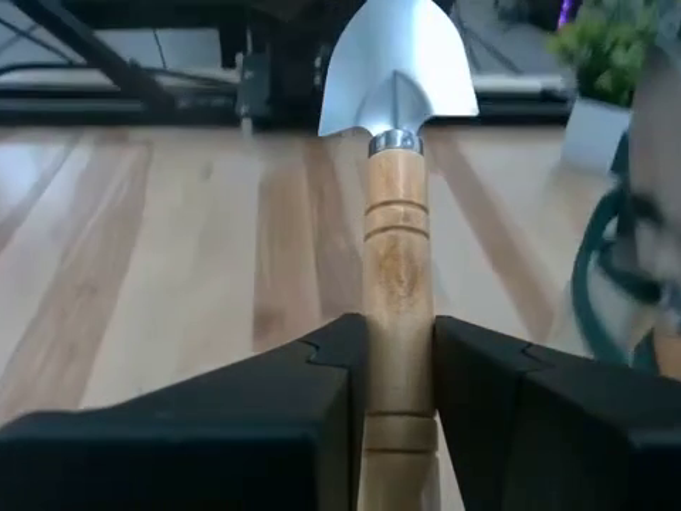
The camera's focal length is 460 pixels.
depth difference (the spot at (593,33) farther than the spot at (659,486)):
0.37 m
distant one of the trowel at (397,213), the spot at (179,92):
the spot at (179,92)
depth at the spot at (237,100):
0.50 m
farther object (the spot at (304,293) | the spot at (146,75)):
the spot at (146,75)
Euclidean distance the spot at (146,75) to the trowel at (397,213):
0.45 m
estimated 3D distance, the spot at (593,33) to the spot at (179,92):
0.41 m
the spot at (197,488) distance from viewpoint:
0.04 m
